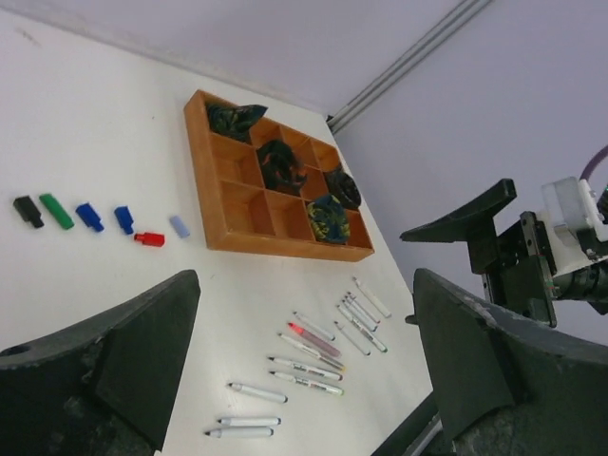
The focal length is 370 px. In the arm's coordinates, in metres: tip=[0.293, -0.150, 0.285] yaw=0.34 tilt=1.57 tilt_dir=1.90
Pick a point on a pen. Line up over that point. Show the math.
Pen: at (298, 380)
Where the gripper would land: (75, 411)
Error right in the image ≈ 0.254 m
Error up in the image ≈ 0.076 m
Image right, in the arm's axes = (cos(yaw), sin(yaw)) = (cos(0.34), sin(0.34)) = (0.943, 0.333)
Image up, in the arm's axes = (-sin(yaw), cos(yaw)) = (-0.333, 0.943)
Move = error right × image right + error up × image up = 0.254 × (0.943, 0.333) + 0.076 × (-0.333, 0.943) = (0.214, 0.156) m
Target = tip + move = (0.293, -0.150) + (0.214, 0.156) = (0.507, 0.006) m
Distance to move = √(0.214² + 0.156²) = 0.265 m
Already lined up (within 0.02 m)? 0.265 ≥ 0.02, so no
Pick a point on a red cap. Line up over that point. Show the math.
Red cap: at (155, 239)
Where the gripper would land: (75, 411)
Error right in the image ≈ 0.018 m
Error up in the image ≈ 0.190 m
Image right, in the arm's axes = (cos(yaw), sin(yaw)) = (cos(0.34), sin(0.34)) = (0.943, 0.333)
Image up, in the arm's axes = (-sin(yaw), cos(yaw)) = (-0.333, 0.943)
Move = error right × image right + error up × image up = 0.018 × (0.943, 0.333) + 0.190 × (-0.333, 0.943) = (-0.046, 0.185) m
Target = tip + move = (0.293, -0.150) + (-0.046, 0.185) = (0.247, 0.035) m
Distance to move = √((-0.046)² + 0.185²) = 0.191 m
Already lined up (within 0.02 m)? 0.191 ≥ 0.02, so no
